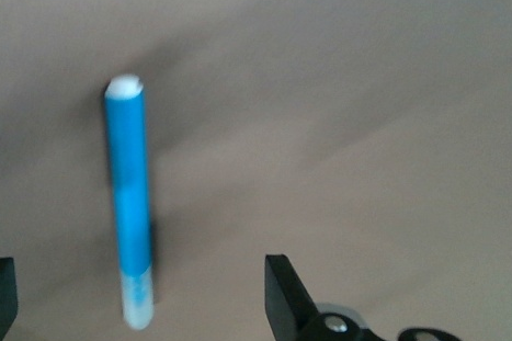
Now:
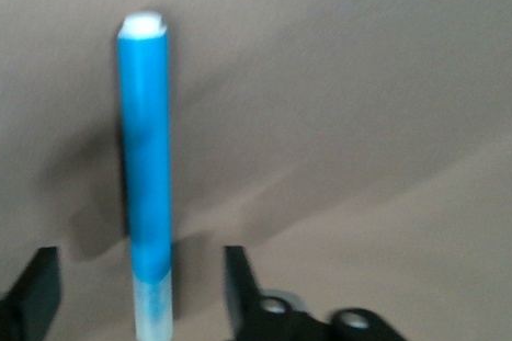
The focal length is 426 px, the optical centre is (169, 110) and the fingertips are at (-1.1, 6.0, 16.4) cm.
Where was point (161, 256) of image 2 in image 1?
[143, 257]
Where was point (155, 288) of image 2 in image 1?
[138, 280]
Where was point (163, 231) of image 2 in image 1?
[144, 239]
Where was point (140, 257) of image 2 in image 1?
[125, 257]
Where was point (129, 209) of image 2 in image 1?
[116, 222]
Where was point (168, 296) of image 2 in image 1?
[148, 283]
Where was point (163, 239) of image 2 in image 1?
[144, 244]
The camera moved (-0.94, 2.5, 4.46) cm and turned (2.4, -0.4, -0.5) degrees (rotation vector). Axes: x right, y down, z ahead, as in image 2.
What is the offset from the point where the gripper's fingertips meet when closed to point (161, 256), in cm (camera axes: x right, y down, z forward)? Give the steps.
Match in image 1: (143, 257)
Lens distortion: small
Without the rotation = (143, 257) rotated by (-2.4, 0.4, 0.5) degrees = (144, 277)
Parallax in y = 277 - 256 = 21 px
Pixels from centre = 277 - 110 = 167 px
Depth = (focal length × move down - pixels from centre × move ahead) / parallax = (426 × 2.5 - 167 × 4.46) / 21 = (1065 - 744.82) / 21 = 320.18 / 21 = 15.2 cm
Right of the camera = (x - centre x) × depth / focal length = (161 - 169) × 15.2 / 426 = -0.3 cm
Down from the camera = (y - centre y) × depth / focal length = (256 - 110) × 15.2 / 426 = 5.2 cm
From the fingertips = (right, down, depth) - fingertips = (-0.3, 5.2, 15.2) - (-1.1, 6.0, 16.4) = (0.8, -0.8, -1.2) cm
Between the fingers? yes
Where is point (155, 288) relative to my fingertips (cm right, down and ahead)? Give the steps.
Match in image 1: (138, 280)
Lens distortion: small
Without the rotation = (138, 280) rotated by (-2.4, 0.4, 0.5) degrees = (139, 301)
Parallax in x = 139 - 155 = -16 px
Pixels from centre = 139 - 169 = -30 px
Depth = (focal length × move right - pixels from centre × move ahead) / parallax = (426 × (-0.94) - (-30) × 4.46) / (-16) = (-400.44 - (-133.8)) / (-16) = -266.64 / (-16) = 16.7 cm
Right of the camera = (x - centre x) × depth / focal length = (155 - 169) × 16.7 / 426 = -0.5 cm
Down from the camera = (y - centre y) × depth / focal length = (288 - 110) × 16.7 / 426 = 7.0 cm
From the fingertips = (right, down, depth) - fingertips = (-0.5, 7.0, 16.7) - (-1.1, 6.0, 16.4) = (0.6, 1.0, 0.3) cm
Between the fingers? maybe
